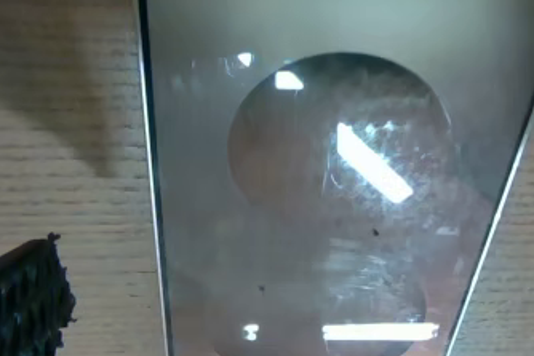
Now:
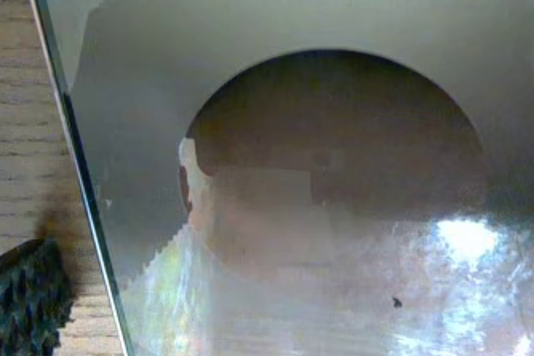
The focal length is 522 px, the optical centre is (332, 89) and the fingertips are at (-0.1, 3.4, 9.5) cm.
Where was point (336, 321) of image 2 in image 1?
[329, 246]
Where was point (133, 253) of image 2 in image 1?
[183, 193]
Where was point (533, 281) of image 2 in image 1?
[471, 219]
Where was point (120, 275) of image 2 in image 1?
[168, 208]
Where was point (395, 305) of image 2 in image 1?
[374, 235]
